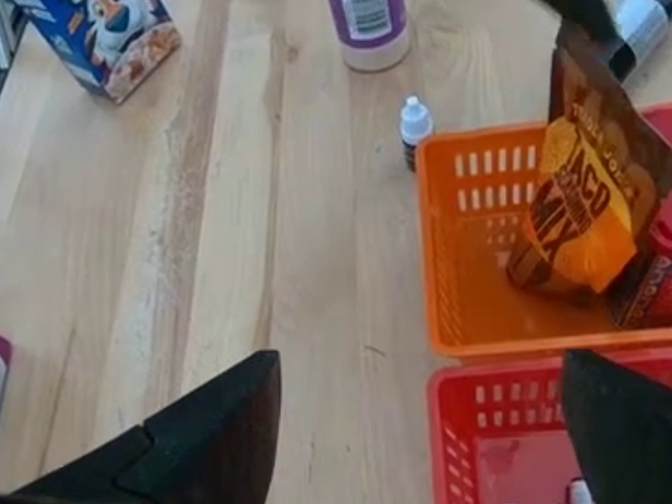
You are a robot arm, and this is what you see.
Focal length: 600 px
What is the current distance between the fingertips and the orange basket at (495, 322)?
19.3 cm
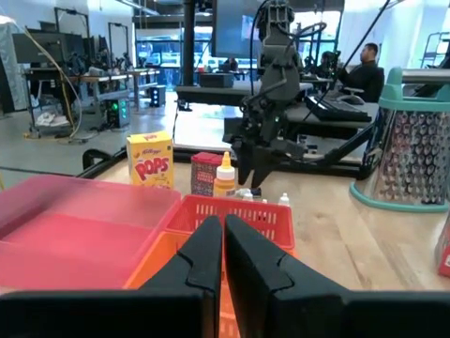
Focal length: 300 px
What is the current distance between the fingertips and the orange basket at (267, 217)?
33.3 cm
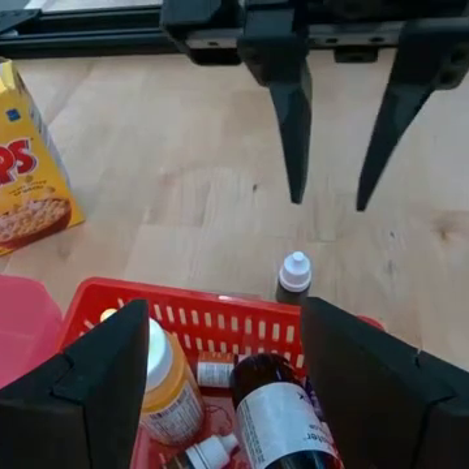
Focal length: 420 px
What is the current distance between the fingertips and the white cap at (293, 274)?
12.8 cm
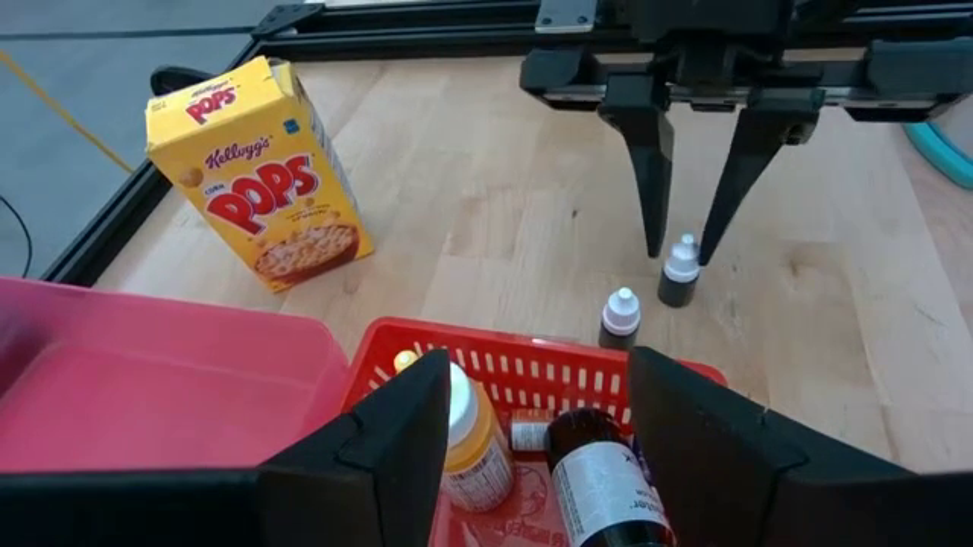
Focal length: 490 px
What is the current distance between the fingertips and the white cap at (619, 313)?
12.9 cm
